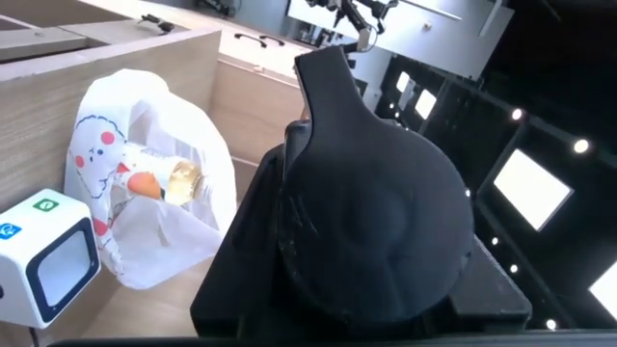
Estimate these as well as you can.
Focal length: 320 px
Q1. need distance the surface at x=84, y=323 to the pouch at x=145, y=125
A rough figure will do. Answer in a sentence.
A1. Between the surface at x=84, y=323 and the pouch at x=145, y=125, the distance is 384 mm.

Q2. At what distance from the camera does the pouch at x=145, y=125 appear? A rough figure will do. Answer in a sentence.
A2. By my estimate, the pouch at x=145, y=125 is 439 mm from the camera.

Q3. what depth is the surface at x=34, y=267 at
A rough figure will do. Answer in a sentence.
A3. Seen from the camera, the surface at x=34, y=267 lies at a depth of 292 mm.

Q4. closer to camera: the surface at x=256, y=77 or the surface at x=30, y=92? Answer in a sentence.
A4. Of the surface at x=256, y=77 and the surface at x=30, y=92, the camera is closer to the surface at x=30, y=92.

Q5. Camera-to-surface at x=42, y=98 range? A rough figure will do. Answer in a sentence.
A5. The surface at x=42, y=98 appears at a camera distance of 310 mm.

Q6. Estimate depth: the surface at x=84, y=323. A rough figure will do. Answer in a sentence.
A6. The camera sees the surface at x=84, y=323 at a depth of 543 mm.

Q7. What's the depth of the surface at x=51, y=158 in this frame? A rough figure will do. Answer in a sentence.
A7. The distance between the lens and the surface at x=51, y=158 is 345 mm.

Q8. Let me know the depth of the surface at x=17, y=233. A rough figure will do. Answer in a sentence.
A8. Looking through the camera, the surface at x=17, y=233 is about 289 mm away.

